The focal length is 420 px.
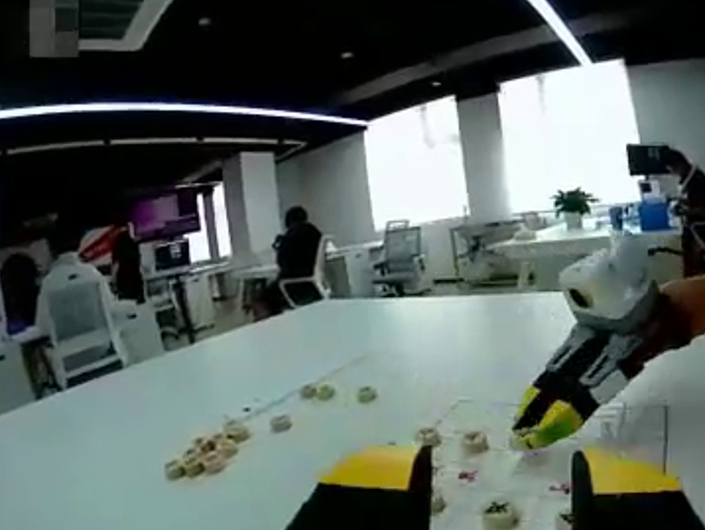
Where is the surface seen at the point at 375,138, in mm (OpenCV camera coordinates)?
(282, -1915, 6229)

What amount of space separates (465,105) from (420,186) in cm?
130.8

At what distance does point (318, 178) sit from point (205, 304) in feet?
9.360

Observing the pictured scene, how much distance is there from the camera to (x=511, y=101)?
4.736 meters

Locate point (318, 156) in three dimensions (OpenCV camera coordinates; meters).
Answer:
(-0.649, -1.804, 6.966)

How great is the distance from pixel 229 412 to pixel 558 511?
1.613ft

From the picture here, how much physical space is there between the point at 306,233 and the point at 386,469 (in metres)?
3.696

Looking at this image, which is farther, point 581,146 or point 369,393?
point 581,146

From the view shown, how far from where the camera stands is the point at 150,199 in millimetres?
3182

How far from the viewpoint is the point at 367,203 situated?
250.97 inches

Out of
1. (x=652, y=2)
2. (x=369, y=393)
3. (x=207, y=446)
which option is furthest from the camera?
(x=652, y=2)

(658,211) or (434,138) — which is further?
(434,138)

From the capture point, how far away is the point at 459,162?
210.62 inches

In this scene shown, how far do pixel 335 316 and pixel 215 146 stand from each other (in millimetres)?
5830

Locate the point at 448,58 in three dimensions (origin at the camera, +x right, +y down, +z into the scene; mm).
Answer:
(964, -2392, 4322)

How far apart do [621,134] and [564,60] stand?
1.176m

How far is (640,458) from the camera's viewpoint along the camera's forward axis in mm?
264

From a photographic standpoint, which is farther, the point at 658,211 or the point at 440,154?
the point at 440,154

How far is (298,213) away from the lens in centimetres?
386.8

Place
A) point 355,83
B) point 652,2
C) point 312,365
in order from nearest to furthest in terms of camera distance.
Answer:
point 312,365 < point 652,2 < point 355,83

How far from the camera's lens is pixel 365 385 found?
2.009ft

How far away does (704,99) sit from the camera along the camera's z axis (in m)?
3.132

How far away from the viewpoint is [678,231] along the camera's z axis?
5.800ft
